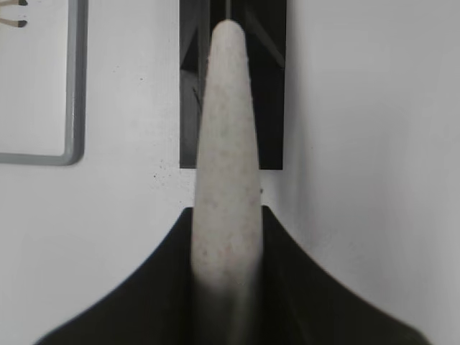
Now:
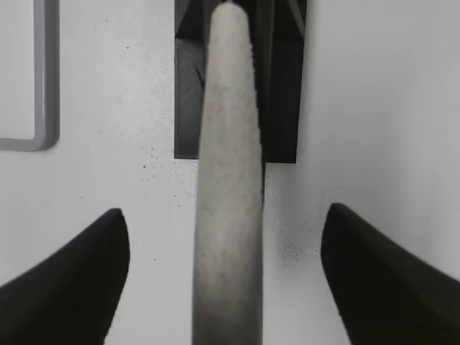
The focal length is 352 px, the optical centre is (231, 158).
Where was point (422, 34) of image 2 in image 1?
[382, 61]
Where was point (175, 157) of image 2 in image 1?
[181, 167]
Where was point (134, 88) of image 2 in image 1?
[146, 111]
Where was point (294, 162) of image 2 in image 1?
[281, 168]
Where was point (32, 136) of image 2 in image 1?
[62, 153]
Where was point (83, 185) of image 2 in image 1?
[103, 193]
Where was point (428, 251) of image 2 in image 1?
[403, 245]
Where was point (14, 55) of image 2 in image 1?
[49, 87]
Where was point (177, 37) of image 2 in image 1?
[181, 69]
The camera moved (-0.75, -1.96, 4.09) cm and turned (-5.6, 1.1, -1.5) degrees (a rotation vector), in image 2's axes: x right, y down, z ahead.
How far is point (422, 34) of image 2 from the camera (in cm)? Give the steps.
Match in image 1: (382, 61)
Lens distortion: small
With the camera's turn undone = (382, 61) rotated by (5.6, -1.1, 1.5) degrees = (382, 28)
Disparity in x = 382 - 422 = -40 px
Pixels from centre = 382 - 231 = 151 px
Depth = (focal length · move right - pixels from centre · move ahead) / disparity = (352 · (-0.75) - 151 · 4.09) / (-40) = (-264 - 617.59) / (-40) = -881.59 / (-40) = 22.0 cm
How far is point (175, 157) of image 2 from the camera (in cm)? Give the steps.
Match in image 1: (181, 167)
Lens distortion: small
With the camera's turn undone = (181, 167) rotated by (5.6, -1.1, 1.5) degrees = (174, 131)
Disparity in y = 131 - 157 = -26 px
Pixels from centre = 131 - 158 = -27 px
Depth = (focal length · move down - pixels from centre · move ahead) / disparity = (352 · (-1.96) - (-27) · 4.09) / (-26) = (-689.92 - (-110.43)) / (-26) = -579.49 / (-26) = 22.3 cm
